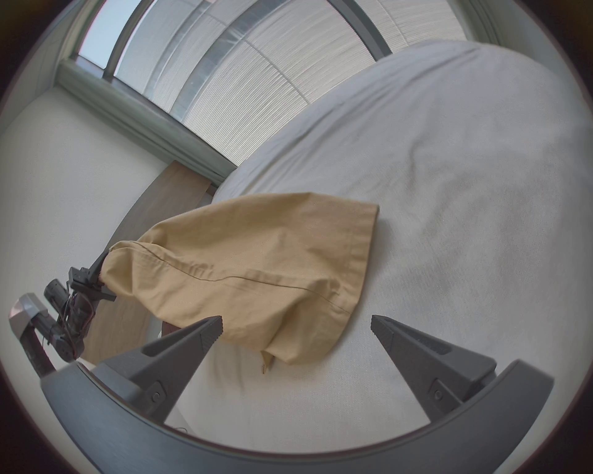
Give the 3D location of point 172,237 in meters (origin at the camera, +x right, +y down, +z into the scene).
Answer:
(-0.211, 0.001, 0.231)

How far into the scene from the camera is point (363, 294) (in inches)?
5.90

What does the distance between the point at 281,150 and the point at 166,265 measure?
0.53 m

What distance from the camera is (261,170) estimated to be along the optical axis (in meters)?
0.62

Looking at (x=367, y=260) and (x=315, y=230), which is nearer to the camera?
(x=367, y=260)

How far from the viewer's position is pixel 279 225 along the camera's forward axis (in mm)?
214

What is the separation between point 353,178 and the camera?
235mm

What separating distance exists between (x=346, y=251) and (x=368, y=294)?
0.05 meters

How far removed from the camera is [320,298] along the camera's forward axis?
0.507 feet

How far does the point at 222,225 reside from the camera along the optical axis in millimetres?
222

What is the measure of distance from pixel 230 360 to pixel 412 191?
1.232 feet

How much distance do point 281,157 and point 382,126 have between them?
0.35 meters

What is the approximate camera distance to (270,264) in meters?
0.18

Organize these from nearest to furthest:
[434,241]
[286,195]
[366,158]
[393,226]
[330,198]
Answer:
[434,241]
[393,226]
[330,198]
[286,195]
[366,158]

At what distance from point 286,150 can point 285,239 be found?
0.45 meters

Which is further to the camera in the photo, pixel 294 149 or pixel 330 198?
pixel 294 149

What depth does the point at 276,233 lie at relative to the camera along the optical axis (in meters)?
0.21

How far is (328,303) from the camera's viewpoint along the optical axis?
154 mm

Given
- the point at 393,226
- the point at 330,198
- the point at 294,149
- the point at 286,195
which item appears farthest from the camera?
the point at 294,149

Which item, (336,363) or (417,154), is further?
(417,154)

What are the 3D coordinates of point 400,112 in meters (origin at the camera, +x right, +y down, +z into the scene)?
(0.207, -0.246, 0.230)

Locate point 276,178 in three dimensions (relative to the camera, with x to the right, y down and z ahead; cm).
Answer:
(-5.8, -17.1, 45.1)

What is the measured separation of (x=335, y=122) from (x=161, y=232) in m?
0.49
